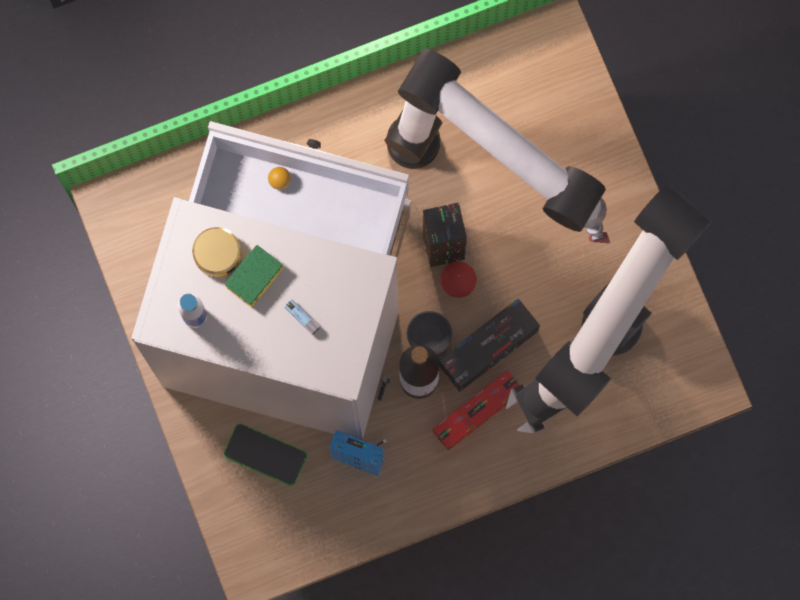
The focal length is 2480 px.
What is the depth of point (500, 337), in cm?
483.4
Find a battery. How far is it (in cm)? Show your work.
Position in the image: (302, 317)
Edge pixels: (288, 303), (316, 331)
Size in pixels = √((316 - 288)² + (331 - 303)²) = 40 px
Actual size ≈ 7.3 cm
Depth = focal length · actual size / size in pixels = 2480 · 7.3 / 40 = 452.6 cm
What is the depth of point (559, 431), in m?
4.871
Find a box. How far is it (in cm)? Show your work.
Position in the image: (489, 345)
Edge pixels: (447, 376), (529, 313)
Size in pixels = √((529 - 447)² + (376 - 313)²) = 103 px
Actual size ≈ 20.4 cm
Depth = focal length · actual size / size in pixels = 2480 · 20.4 / 103 = 491.2 cm
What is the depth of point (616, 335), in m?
4.271
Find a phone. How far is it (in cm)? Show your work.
Position in the image: (265, 454)
Edge pixels: (229, 439), (300, 470)
Size in pixels = √((300 - 229)² + (470 - 439)²) = 77 px
Actual size ≈ 15.4 cm
Depth = focal length · actual size / size in pixels = 2480 · 15.4 / 77 = 496.0 cm
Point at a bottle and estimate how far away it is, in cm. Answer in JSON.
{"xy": [192, 310], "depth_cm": 425.6}
